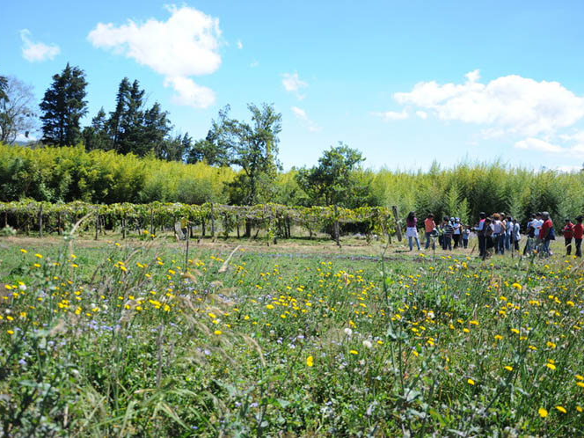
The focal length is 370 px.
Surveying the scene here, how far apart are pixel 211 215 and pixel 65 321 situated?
17009 millimetres

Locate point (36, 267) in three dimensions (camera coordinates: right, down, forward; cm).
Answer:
(-108, 21, 158)

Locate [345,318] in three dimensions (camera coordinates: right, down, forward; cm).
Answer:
(60, 112, 416)

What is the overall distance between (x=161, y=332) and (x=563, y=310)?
15.5ft

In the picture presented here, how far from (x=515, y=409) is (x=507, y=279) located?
13.5 feet

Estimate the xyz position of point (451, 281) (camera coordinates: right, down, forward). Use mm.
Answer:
(2280, 898, 5299)

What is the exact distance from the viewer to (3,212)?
17.9m

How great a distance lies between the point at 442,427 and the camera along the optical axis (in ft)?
6.81

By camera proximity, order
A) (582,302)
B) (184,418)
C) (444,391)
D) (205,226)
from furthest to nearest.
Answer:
(205,226) → (582,302) → (444,391) → (184,418)

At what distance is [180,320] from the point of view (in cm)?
289

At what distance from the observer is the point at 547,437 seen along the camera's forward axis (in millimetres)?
2150

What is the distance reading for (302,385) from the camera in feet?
8.82

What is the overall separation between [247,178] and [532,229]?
53.1 ft

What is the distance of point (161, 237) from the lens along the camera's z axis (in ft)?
9.40

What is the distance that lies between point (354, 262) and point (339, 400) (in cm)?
694

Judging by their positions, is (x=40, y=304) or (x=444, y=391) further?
(x=444, y=391)

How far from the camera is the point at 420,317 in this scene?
4.13 meters

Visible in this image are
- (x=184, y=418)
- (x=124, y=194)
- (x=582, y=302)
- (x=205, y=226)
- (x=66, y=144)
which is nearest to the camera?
(x=184, y=418)

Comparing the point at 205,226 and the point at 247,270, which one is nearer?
the point at 247,270

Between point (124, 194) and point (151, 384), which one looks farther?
point (124, 194)

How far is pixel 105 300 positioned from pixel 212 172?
2471 cm

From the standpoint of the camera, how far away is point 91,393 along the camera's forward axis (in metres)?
1.69

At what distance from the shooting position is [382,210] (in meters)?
18.6
